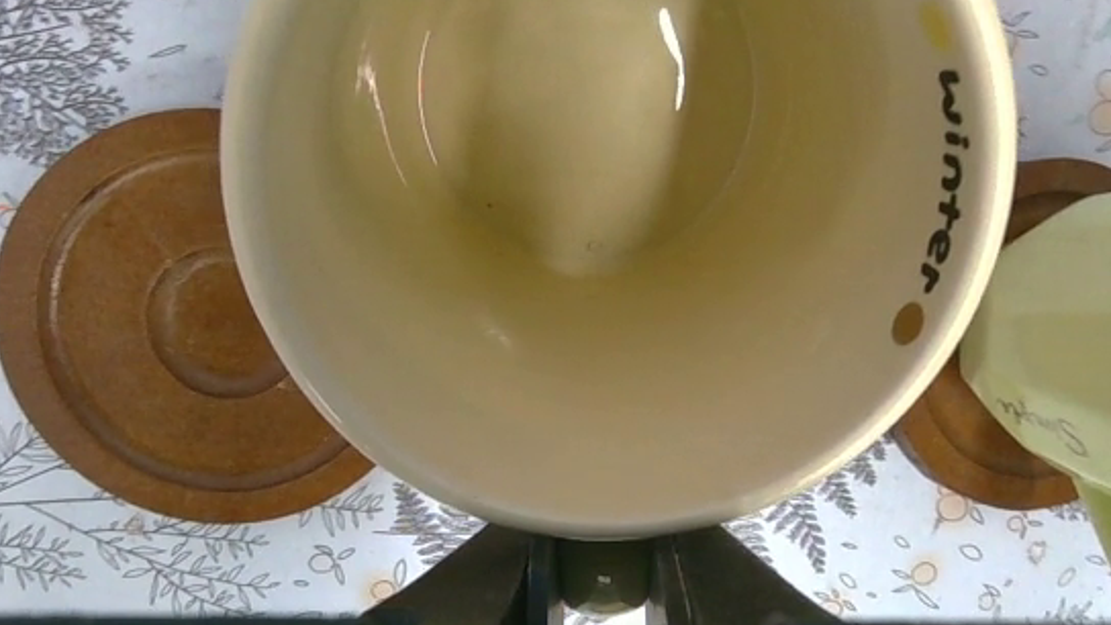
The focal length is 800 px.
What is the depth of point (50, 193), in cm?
19.6
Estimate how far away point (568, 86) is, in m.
0.126
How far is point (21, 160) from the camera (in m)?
0.203
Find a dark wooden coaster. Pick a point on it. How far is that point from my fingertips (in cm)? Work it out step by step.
Where the fingertips would meet: at (606, 468), depth ≈ 14.9 cm
Dark wooden coaster: at (141, 366), depth ≈ 20.7 cm
Ahead = object depth − fingertip depth = 20.7 − 14.9 = 5.8 cm
Right of the fingertips ≈ -12.4 cm
Down from the fingertips ≈ -1.9 cm
Straight-line distance = √(ahead² + right² + down²) = √(5.8² + (-12.4)² + (-1.9)²) = 13.8 cm
